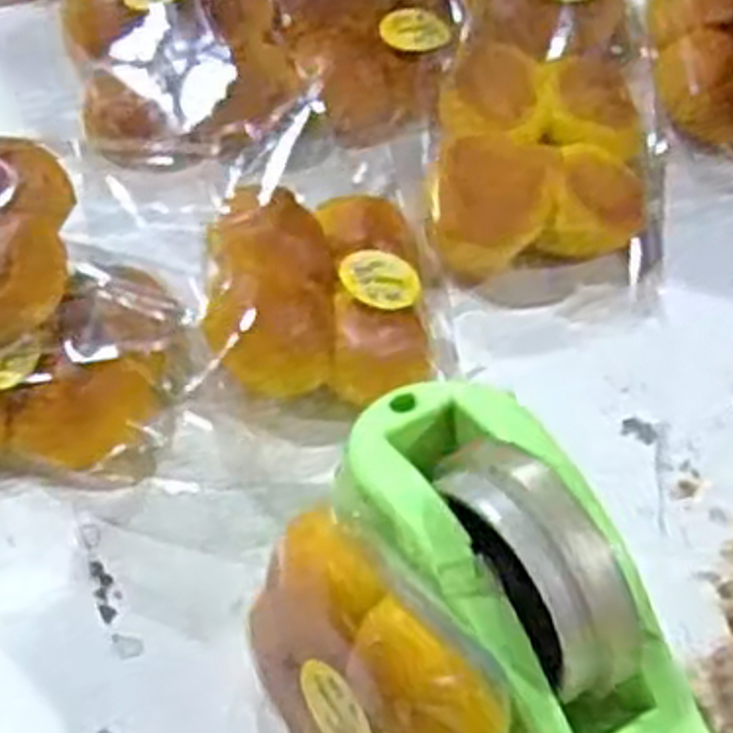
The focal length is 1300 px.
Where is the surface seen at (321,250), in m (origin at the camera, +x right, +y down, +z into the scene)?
(-0.021, -0.054, 0.608)

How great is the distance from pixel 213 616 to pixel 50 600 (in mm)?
70

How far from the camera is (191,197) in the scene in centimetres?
65.7

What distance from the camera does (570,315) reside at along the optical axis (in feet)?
2.131

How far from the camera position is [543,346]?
2.098 feet

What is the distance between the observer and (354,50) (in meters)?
0.710

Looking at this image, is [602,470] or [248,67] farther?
[248,67]

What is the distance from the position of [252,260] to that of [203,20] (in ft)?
0.564

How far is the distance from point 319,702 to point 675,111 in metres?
0.406

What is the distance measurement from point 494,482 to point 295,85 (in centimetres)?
31.1

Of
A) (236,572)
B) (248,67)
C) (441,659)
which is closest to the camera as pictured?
(441,659)

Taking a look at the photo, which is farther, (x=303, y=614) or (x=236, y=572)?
(x=236, y=572)

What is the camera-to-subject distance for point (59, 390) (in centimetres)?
55.8

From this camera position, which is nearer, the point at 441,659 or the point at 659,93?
the point at 441,659

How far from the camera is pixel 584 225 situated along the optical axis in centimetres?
66.4

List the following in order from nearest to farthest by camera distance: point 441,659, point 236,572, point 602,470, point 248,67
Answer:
point 441,659
point 236,572
point 602,470
point 248,67

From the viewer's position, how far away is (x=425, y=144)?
2.237 feet

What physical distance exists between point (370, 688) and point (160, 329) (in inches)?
8.18

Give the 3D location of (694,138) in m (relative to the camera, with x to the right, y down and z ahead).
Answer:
(0.175, -0.122, 0.718)

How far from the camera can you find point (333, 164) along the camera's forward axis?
0.676m

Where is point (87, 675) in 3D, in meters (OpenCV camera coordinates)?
(-0.114, 0.126, 0.522)

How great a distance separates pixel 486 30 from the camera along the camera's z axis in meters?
0.724

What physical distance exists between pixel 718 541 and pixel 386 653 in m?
0.211
